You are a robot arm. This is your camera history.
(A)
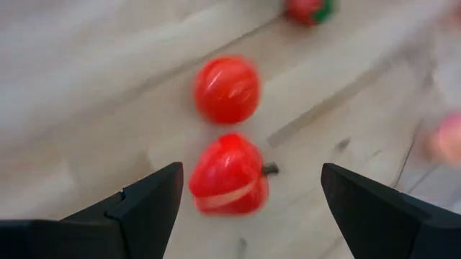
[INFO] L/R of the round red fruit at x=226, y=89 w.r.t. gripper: left
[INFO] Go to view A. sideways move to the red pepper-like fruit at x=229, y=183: left: 0.012 m
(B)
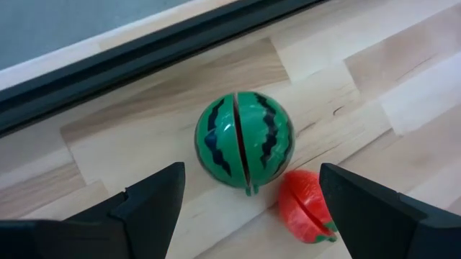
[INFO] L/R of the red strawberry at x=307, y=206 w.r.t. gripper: right
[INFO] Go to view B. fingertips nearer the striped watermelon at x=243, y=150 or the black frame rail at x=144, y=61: the striped watermelon
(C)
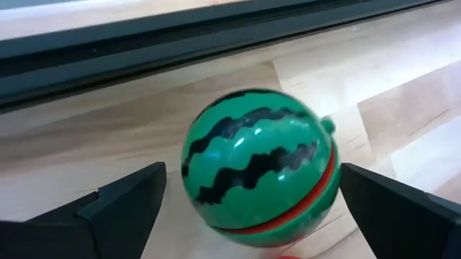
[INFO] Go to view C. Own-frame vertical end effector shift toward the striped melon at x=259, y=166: up
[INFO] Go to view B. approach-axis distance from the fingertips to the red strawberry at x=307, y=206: 0.029 m
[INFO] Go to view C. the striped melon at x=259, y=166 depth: 0.079 m
